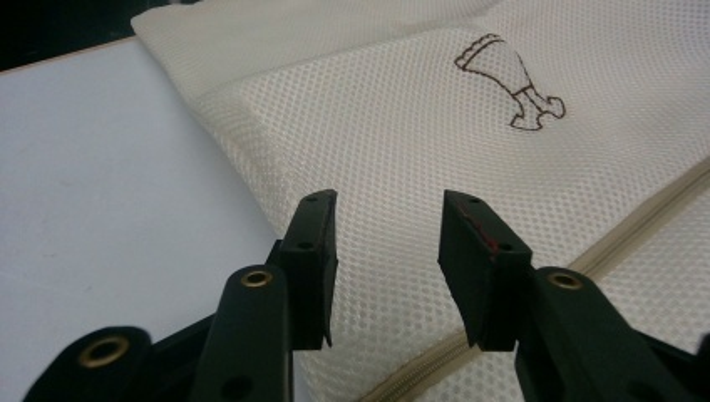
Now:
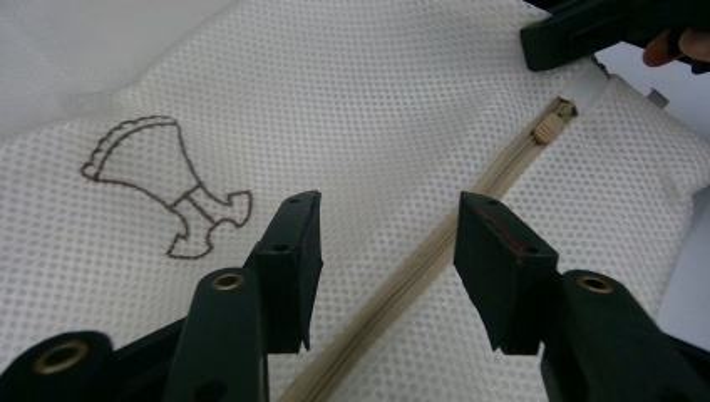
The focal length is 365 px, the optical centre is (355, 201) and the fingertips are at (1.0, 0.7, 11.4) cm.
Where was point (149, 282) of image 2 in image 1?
[498, 137]
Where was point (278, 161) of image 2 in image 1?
[585, 79]
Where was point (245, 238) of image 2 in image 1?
[565, 126]
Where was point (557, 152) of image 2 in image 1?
out of view
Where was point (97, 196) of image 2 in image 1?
[465, 79]
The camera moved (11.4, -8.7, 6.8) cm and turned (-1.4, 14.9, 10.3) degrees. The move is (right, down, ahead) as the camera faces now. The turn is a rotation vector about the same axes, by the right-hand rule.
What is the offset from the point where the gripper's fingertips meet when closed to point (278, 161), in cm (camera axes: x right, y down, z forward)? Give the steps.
Same point in image 1: (585, 79)
Lens distortion: small
With the camera's turn undone = (585, 79) rotated by (1.4, -14.9, -10.3) degrees = (448, 55)
Shift in x = 448 − 278 = 170 px
Pixels from centre = 448 − 355 = 93 px
Depth = (focal length × move right − pixels from centre × move ahead) / shift = (365 × 11.4 − 93 × 6.8) / 170 = (4161 − 632.4) / 170 = 3528.6 / 170 = 20.8 cm
Right of the camera = (x − centre x) × depth / focal length = (278 − 355) × 20.8 / 365 = -4.4 cm
Down from the camera = (y − centre y) × depth / focal length = (161 − 201) × 20.8 / 365 = -2.3 cm
Offset = (right, down, depth) − fingertips = (-4.4, -2.3, 20.8) − (1.0, 0.7, 11.4) = (-5.4, -3.0, 9.4) cm
Is that point where the fingertips would close? no
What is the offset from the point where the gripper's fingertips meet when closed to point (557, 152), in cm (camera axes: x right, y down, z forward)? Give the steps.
Same point in image 1: out of view, so can't triangulate
Estimated depth ≈ 18.0 cm
Right of the camera = (x − centre x) × depth / focal length = (557 − 355) × 18.0 / 365 = 10.0 cm
Down from the camera = (y − centre y) × depth / focal length = (152 − 201) × 18.0 / 365 = -2.4 cm
Offset = (right, down, depth) − fingertips = (10.0, -2.4, 18.0) − (1.0, 0.7, 11.4) = (9.0, -3.1, 6.6) cm
Is that point where the fingertips would close? no
